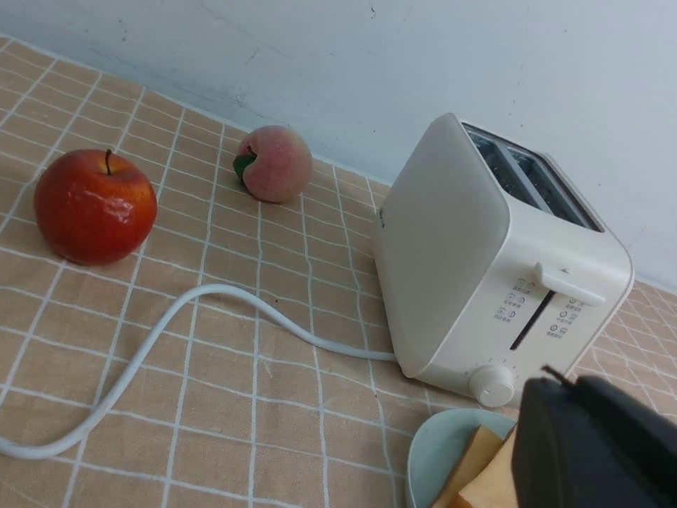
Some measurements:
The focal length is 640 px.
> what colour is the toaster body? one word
White
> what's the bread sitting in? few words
a light blue bowl
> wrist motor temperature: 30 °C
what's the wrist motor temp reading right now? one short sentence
The wrist motor temperature is 30 °C.
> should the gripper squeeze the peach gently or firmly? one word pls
Gently
> farther from camera: the point at [551, 475] than the bread machine at [483, 282]? Write 1 for yes and 0 for no.
0
> 20 cm: is the plate at [437, 447] farther than that from the camera? Write 1 for yes and 0 for no.
1
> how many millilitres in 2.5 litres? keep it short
2500 millilitres
